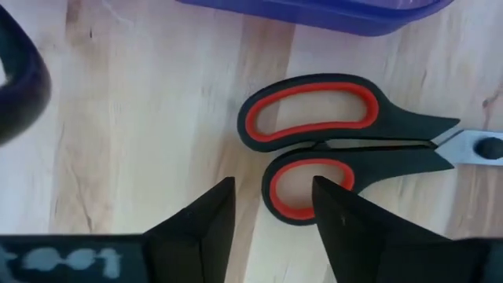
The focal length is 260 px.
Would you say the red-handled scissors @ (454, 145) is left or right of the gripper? Right, as far as I can tell.
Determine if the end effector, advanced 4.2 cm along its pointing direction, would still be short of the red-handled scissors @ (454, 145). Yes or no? no
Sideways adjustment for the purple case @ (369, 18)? That's 1.2 in right.
